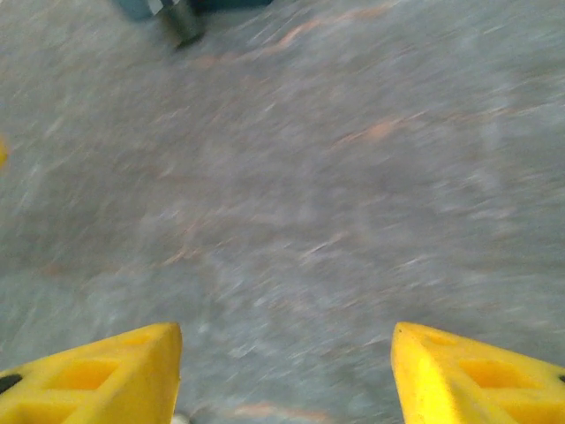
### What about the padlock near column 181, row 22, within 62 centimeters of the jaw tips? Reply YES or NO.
YES

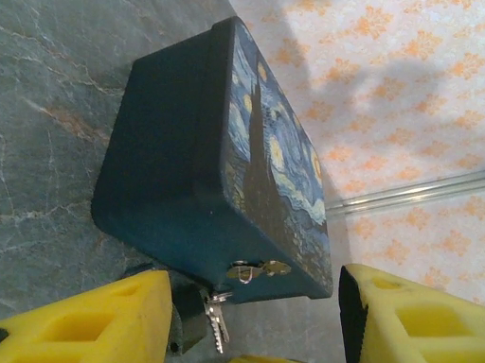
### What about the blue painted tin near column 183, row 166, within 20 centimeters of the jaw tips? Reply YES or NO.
YES

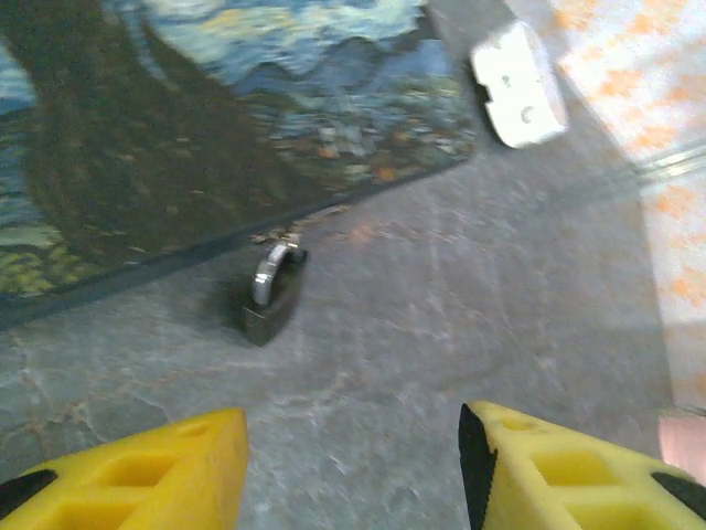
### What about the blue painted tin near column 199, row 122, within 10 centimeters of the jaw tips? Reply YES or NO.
YES

